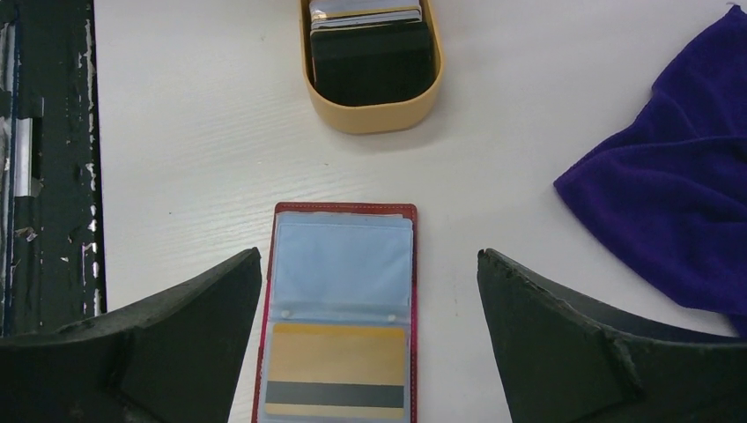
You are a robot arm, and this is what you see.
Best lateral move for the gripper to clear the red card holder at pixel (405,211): left.
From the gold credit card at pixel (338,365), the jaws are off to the right as seen in the photo.
